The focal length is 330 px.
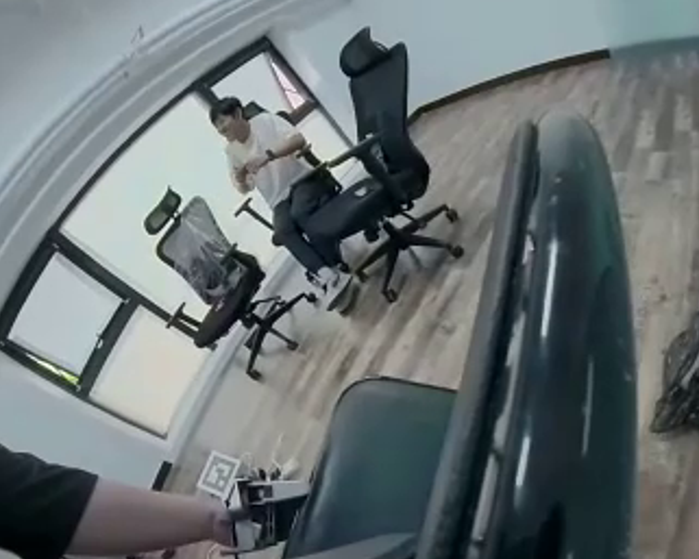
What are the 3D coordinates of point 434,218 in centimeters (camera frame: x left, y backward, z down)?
(-49.1, -198.8, -37.9)

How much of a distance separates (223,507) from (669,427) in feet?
3.06

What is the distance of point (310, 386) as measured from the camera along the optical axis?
1719 millimetres

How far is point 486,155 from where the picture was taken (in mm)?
2160

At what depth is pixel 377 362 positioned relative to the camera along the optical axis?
4.725ft

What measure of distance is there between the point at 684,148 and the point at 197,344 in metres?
2.84

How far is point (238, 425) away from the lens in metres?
2.06

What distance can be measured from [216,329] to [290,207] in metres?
0.85

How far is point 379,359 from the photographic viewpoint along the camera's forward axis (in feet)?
4.72

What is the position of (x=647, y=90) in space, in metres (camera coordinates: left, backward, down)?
(-1.755, -1.530, -1.426)

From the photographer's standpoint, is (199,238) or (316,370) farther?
(199,238)

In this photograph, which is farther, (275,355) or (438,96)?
(438,96)

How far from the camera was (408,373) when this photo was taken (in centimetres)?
126.0

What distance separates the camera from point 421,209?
2.19 meters

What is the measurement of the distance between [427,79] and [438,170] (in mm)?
1909

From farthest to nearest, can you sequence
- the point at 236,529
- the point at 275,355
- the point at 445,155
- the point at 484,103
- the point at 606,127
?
the point at 484,103 → the point at 445,155 → the point at 275,355 → the point at 606,127 → the point at 236,529

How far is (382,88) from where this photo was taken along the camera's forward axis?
1.60 meters

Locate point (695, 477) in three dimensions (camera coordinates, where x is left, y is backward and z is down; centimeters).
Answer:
(-73.5, -35.5, 40.7)

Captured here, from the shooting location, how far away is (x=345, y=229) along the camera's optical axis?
149.4cm

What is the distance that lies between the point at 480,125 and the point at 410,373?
2.39 m

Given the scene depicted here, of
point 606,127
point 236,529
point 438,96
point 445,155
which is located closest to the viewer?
point 236,529

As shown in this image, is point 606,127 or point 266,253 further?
point 266,253

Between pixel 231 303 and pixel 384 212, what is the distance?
1.10m
